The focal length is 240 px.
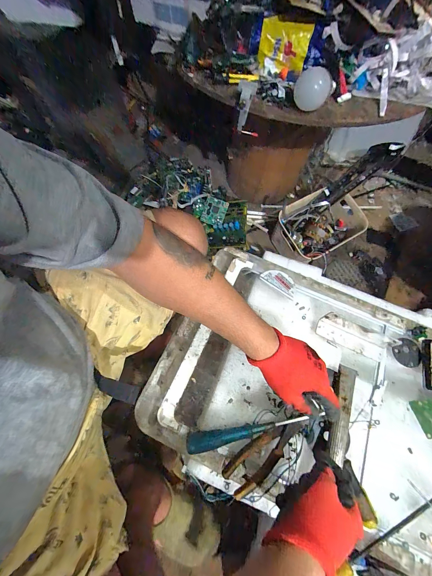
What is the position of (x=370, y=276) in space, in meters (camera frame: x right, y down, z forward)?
(0.558, -0.043, 0.861)

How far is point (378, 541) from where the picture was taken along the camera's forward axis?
0.353 metres

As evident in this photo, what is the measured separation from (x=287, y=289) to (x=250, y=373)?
19.4 centimetres

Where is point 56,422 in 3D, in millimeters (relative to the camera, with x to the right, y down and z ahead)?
(-179, 151, 267)

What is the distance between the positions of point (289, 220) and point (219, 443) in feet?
2.319

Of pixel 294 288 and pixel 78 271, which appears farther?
pixel 294 288

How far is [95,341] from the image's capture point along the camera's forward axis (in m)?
0.387

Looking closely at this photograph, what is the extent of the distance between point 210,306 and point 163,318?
12.0 centimetres

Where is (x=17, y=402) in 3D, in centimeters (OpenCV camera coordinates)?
(-19.0, 10.9, 22.8)

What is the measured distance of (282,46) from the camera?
1.641 ft

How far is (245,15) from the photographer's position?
18.23 inches

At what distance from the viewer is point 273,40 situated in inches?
19.53

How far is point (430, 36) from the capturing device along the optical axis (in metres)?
0.456

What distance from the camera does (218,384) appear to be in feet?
1.417

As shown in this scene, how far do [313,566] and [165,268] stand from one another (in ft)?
1.061

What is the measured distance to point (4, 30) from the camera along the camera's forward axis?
2.518 ft

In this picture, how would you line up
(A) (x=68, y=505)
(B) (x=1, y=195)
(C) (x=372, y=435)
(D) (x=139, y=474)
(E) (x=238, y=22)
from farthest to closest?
(D) (x=139, y=474) > (E) (x=238, y=22) > (C) (x=372, y=435) > (A) (x=68, y=505) > (B) (x=1, y=195)

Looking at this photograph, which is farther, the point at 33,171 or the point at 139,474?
the point at 139,474

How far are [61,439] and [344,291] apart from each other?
0.552 meters

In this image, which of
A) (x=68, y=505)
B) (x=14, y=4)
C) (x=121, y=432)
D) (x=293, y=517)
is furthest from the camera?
(x=14, y=4)

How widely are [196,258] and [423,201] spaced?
1322mm

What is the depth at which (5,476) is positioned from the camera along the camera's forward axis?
223 millimetres

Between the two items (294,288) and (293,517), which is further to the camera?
(294,288)
